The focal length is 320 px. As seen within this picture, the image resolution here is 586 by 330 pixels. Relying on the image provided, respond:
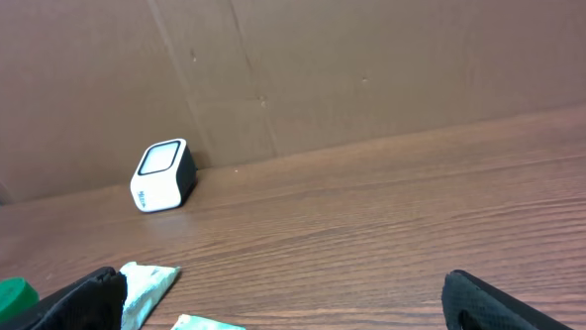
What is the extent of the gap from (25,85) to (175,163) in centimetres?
42.0

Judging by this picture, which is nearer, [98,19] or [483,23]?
[483,23]

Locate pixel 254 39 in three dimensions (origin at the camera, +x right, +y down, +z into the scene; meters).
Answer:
(-0.067, -0.221, 0.564)

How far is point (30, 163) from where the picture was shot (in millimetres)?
781

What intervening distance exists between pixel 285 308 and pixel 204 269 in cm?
13.5

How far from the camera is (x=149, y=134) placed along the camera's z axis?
0.687m

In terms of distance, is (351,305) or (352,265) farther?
(352,265)

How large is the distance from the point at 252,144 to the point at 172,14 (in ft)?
0.906

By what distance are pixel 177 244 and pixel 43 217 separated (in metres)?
0.437

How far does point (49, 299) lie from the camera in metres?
0.071

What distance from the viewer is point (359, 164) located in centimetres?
54.0

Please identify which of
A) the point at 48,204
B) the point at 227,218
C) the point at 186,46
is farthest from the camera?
the point at 48,204

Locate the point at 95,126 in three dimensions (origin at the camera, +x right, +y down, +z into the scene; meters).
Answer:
(-0.435, -0.085, 0.700)

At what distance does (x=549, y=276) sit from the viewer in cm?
27.5

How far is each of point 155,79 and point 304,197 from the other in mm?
384

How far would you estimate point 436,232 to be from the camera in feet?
1.169

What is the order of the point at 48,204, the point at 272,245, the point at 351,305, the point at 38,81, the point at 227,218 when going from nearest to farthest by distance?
the point at 351,305 → the point at 272,245 → the point at 227,218 → the point at 38,81 → the point at 48,204

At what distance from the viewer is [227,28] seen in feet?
1.843

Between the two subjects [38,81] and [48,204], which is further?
[48,204]

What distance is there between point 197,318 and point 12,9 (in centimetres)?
69.9

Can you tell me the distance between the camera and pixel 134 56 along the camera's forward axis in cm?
61.2

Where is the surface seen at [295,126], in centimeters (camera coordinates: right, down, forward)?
(0.5, -7.5, 62.7)

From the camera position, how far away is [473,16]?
49.8 centimetres
